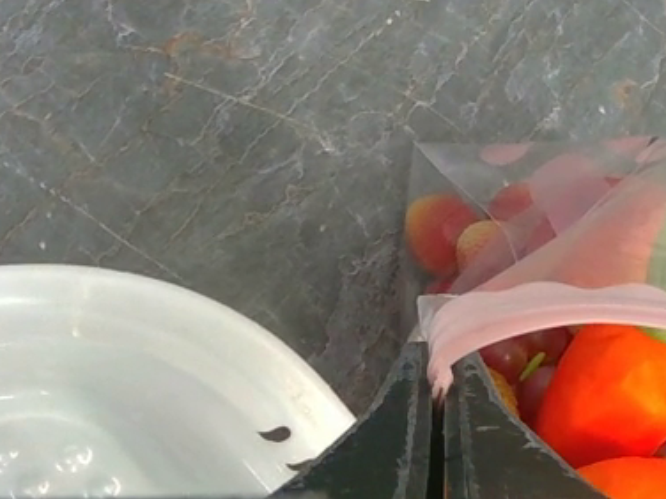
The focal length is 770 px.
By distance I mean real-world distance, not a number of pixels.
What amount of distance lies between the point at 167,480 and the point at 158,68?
176 mm

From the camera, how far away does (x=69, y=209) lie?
1.100 ft

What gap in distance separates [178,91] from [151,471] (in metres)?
0.163

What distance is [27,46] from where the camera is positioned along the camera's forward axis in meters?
0.338

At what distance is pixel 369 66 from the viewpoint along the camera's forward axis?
0.388 metres

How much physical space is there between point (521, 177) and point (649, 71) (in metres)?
0.133

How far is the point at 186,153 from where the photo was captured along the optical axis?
35.4 centimetres

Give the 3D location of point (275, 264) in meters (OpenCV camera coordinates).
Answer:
(-0.025, 0.007, 0.361)

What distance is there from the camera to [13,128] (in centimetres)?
33.2

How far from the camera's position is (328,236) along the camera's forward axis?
0.371 m

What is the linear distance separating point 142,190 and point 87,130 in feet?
0.108

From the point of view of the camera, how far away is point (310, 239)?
14.48 inches

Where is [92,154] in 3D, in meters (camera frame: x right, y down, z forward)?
(-0.099, -0.040, 0.341)

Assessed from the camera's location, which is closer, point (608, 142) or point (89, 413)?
point (89, 413)

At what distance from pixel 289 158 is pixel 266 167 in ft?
0.039

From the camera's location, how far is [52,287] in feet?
0.629

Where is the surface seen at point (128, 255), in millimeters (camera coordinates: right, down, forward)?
(-85, 3, 340)

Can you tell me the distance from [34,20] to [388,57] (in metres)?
0.160

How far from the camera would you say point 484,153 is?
40.3cm

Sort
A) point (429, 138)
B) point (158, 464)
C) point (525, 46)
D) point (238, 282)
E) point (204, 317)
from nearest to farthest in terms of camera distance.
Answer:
1. point (204, 317)
2. point (158, 464)
3. point (238, 282)
4. point (429, 138)
5. point (525, 46)

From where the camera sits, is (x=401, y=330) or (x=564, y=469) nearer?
(x=564, y=469)

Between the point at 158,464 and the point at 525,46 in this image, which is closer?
the point at 158,464

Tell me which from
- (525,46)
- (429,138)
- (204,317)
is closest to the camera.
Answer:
(204,317)
